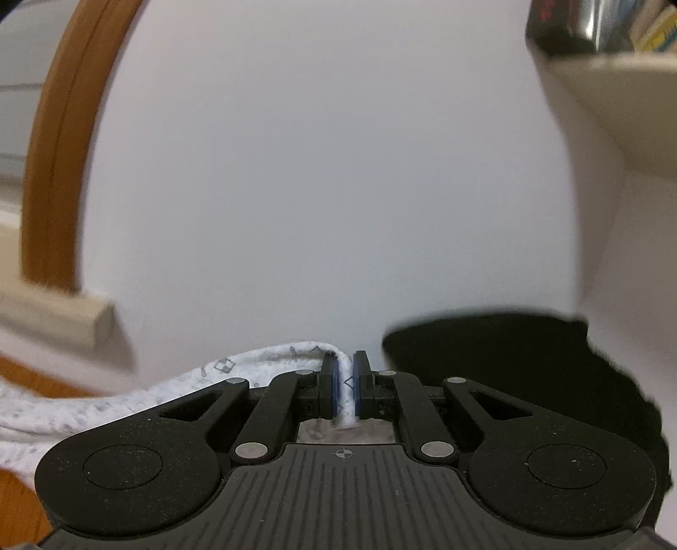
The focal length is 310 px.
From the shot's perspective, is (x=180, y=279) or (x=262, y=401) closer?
(x=262, y=401)

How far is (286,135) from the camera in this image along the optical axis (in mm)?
217

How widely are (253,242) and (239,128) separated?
3.54 inches

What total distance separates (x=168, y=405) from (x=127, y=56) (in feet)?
0.816

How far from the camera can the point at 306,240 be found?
254 millimetres

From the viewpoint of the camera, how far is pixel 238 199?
0.225 meters

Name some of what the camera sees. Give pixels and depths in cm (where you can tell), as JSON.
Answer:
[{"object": "shelf", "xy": [626, 105]}, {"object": "white garment", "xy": [262, 360]}, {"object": "black garment", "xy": [528, 380], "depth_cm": 21.2}]

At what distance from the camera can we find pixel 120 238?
204 millimetres

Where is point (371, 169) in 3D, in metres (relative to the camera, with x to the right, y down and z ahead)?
(0.020, -0.094, 0.247)

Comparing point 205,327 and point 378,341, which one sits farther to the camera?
point 378,341

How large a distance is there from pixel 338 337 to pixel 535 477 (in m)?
0.256

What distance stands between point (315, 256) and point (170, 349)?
158mm

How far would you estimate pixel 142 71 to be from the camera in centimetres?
16.0

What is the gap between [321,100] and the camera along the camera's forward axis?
0.701 feet

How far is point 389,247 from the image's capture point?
0.910 ft

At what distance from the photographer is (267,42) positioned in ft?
0.599

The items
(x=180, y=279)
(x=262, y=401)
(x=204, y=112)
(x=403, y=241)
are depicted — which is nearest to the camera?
(x=262, y=401)

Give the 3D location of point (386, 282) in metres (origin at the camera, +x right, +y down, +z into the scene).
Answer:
(0.037, -0.001, 0.290)
